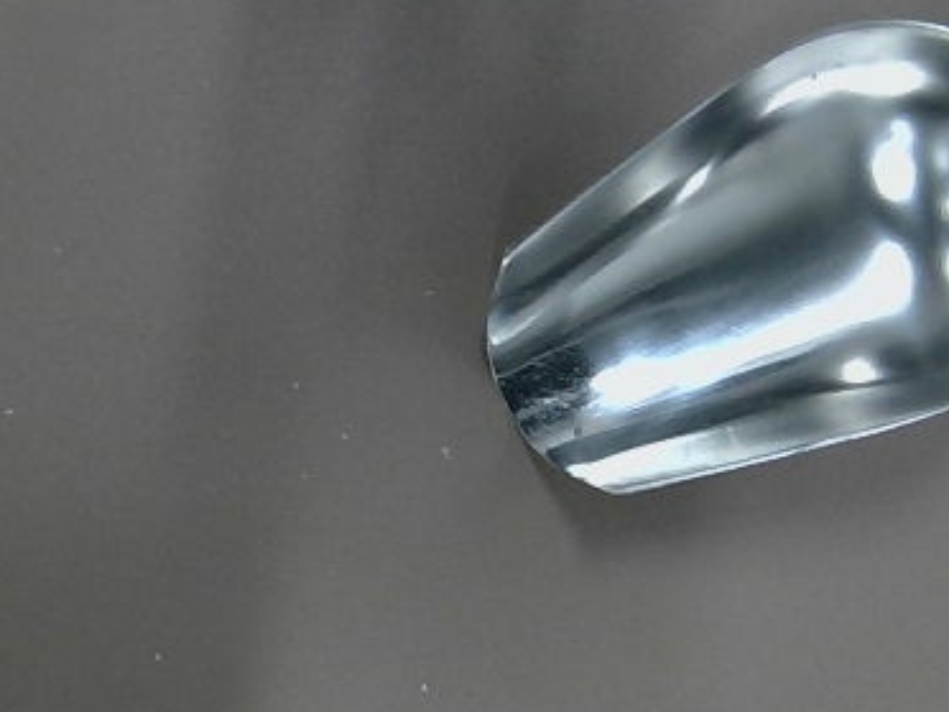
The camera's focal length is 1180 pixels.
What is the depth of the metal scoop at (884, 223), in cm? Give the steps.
True size ≈ 9.7 cm
Edges: (824, 37), (945, 411)
Apparent size = √((945 - 824)² + (411 - 37)²) = 393 px
Distance from the camera = focal length · true size / apparent size = 1180 · 9.7 / 393 = 29.1 cm
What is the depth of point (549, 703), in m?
0.311
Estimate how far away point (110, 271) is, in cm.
30.9
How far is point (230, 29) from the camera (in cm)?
31.4
